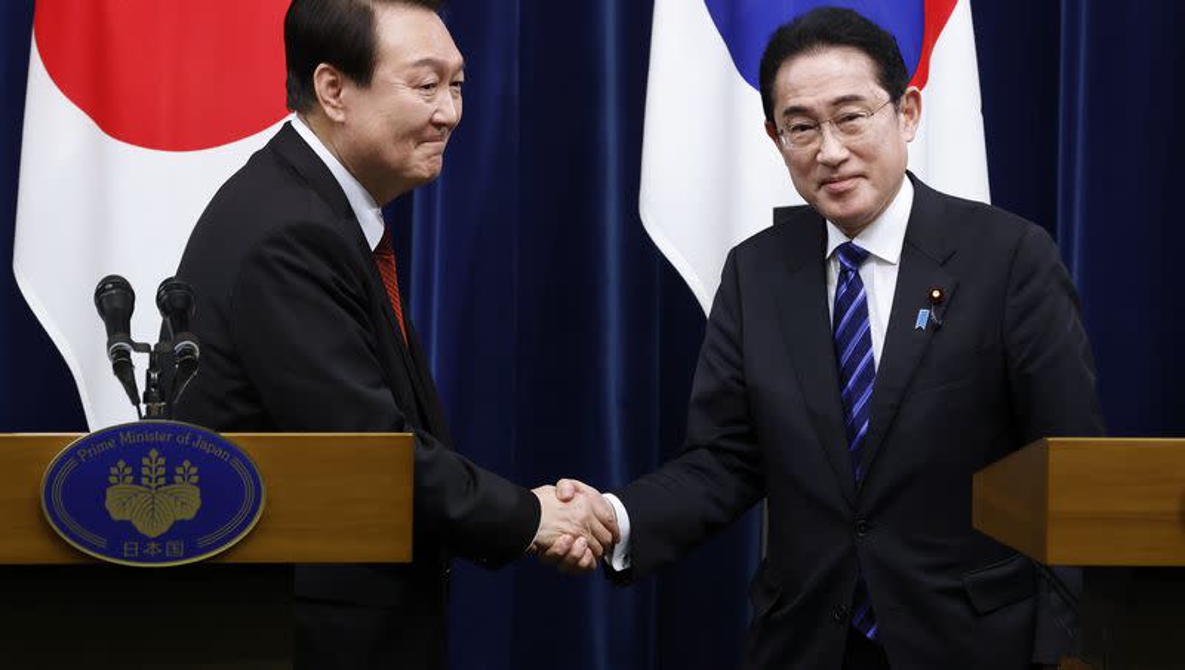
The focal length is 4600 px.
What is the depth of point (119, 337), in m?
4.349
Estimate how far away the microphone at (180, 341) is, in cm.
436.2
